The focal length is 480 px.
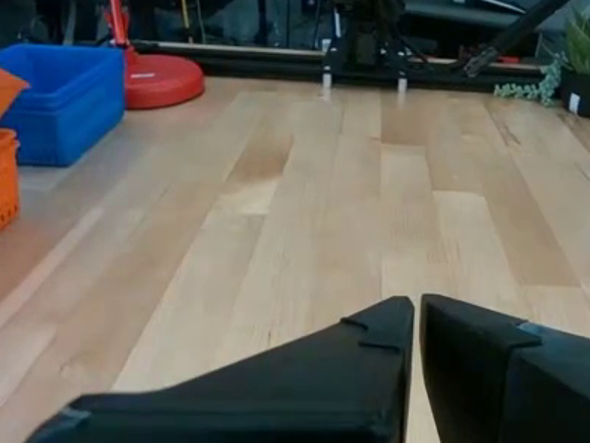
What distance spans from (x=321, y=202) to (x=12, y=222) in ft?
0.77

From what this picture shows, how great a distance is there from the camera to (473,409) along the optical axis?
68 mm

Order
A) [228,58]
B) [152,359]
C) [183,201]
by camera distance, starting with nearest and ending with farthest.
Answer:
[152,359] < [183,201] < [228,58]

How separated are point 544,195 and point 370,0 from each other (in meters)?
0.37

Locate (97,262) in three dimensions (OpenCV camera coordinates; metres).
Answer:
(-0.134, 0.029, 0.354)

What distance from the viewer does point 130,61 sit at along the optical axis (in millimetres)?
654

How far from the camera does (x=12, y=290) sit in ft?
1.09

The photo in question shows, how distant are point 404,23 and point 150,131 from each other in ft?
1.76

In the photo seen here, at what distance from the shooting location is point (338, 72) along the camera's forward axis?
67.3 centimetres

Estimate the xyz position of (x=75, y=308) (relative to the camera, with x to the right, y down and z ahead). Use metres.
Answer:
(-0.132, 0.053, 0.314)

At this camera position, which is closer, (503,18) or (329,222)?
(329,222)

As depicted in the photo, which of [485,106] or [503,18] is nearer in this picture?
[485,106]

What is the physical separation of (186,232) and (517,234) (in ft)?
0.84

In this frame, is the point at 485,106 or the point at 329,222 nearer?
the point at 329,222

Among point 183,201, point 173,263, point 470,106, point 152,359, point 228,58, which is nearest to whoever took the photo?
point 152,359

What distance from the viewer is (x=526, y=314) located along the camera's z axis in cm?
28.5

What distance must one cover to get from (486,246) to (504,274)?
34 mm

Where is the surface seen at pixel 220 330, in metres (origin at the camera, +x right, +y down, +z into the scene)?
(-0.043, 0.065, 0.291)

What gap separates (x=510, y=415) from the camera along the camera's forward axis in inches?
2.21

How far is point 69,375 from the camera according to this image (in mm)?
270

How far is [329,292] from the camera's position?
0.32m

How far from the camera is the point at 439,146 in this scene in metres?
0.50

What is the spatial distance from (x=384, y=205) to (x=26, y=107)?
0.31 m
